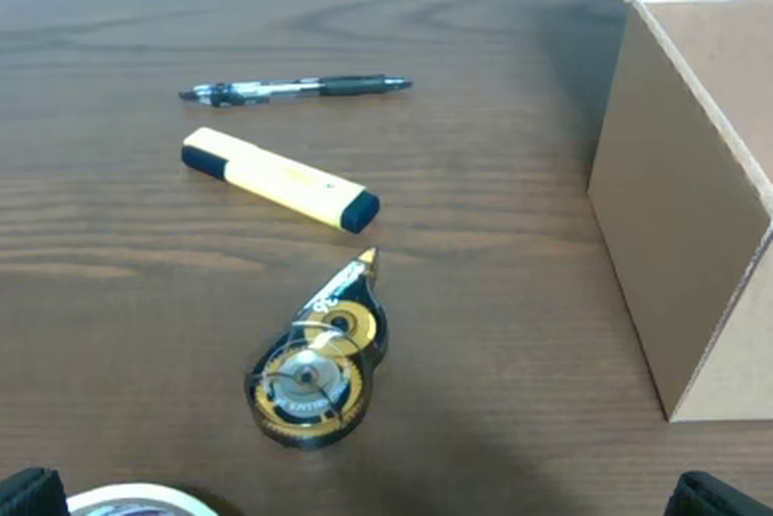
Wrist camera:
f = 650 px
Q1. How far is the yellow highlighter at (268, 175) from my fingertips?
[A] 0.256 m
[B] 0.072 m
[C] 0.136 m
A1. A

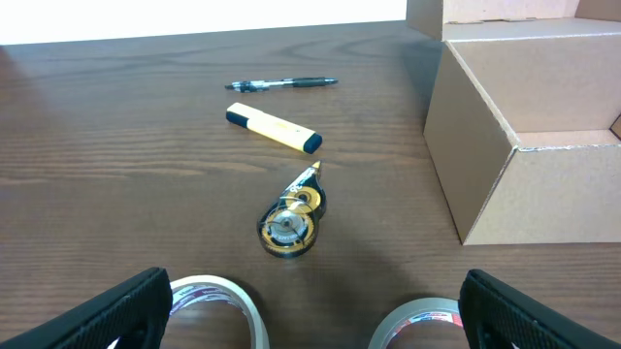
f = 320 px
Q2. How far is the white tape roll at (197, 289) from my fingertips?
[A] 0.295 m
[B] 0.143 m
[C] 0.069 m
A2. B

